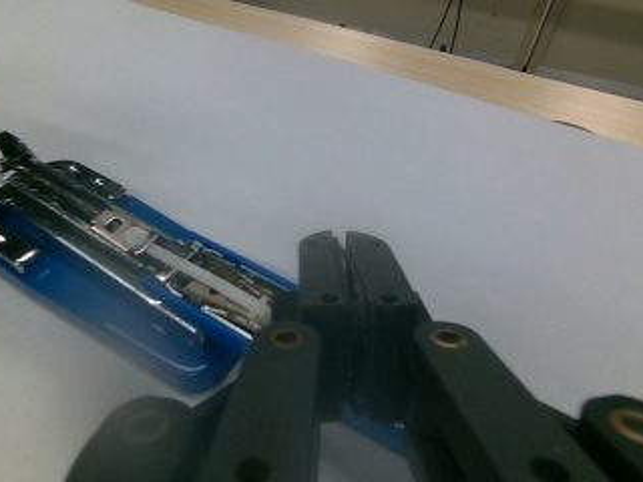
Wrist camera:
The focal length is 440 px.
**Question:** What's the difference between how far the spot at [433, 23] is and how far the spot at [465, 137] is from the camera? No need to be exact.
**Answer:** The depth gap between the spot at [465, 137] and the farther spot at [433, 23] is 104cm.

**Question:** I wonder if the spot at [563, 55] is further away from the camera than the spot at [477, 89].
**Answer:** Yes.

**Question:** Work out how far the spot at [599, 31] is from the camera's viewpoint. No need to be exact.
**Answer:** The distance between the lens and the spot at [599, 31] is 117cm.

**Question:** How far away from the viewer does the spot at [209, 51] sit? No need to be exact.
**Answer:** From where the picture was taken, the spot at [209, 51] is about 31cm away.

